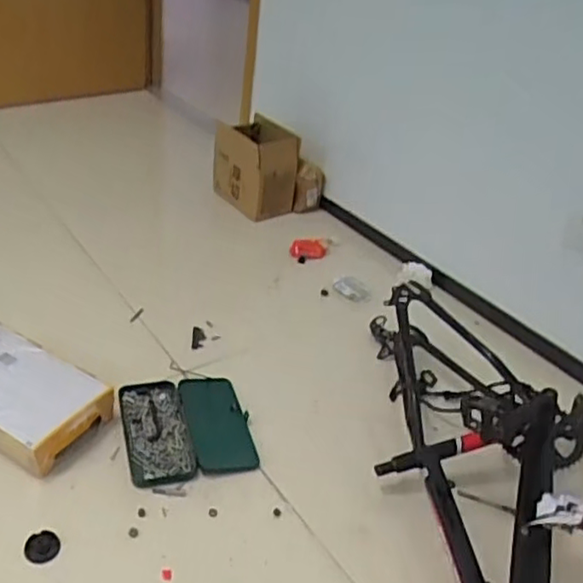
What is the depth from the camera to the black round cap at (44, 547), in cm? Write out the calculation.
Edge pixels: (23, 547), (60, 547)
True size parallel to the image plane ~ 6.0 cm
Size in the image = 60 - 23 = 37 px
Focal length ~ 640 px
Depth = focal length * true size / size in the image = 640 * 6.0 / 37 = 103.8 cm
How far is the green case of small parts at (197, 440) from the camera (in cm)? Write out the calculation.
Edge pixels: (124, 439), (247, 418)
True size parallel to the image plane ~ 24.7 cm
Size in the image = sqrt((247 - 124)**2 + (439 - 418)**2) = 125 px
Depth = focal length * true size / size in the image = 640 * 24.7 / 125 = 126.5 cm
